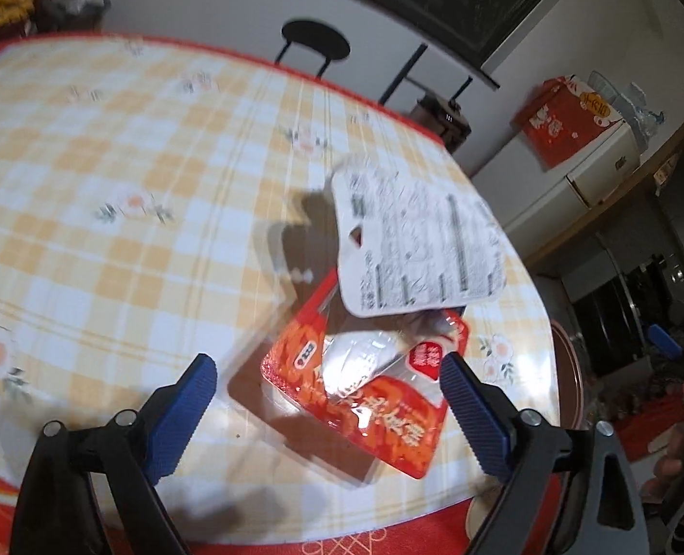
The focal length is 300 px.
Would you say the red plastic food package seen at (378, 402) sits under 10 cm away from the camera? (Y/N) N
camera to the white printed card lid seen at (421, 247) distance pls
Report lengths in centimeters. Maybe 21.5 cm.
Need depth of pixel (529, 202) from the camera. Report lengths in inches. The depth is 53.0 in.
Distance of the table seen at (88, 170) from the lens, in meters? About 0.176 m from the camera.
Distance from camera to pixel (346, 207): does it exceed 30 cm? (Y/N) N
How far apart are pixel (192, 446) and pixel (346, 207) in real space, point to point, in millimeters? About 176 mm, straight-line.
